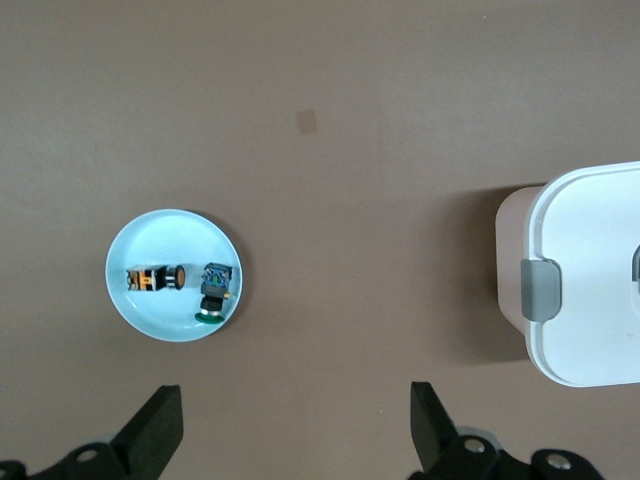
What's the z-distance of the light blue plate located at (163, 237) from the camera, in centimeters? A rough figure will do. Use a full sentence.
From where the picture was taken, the light blue plate located at (163, 237) is about 53 cm away.
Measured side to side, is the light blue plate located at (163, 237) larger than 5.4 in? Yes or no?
yes
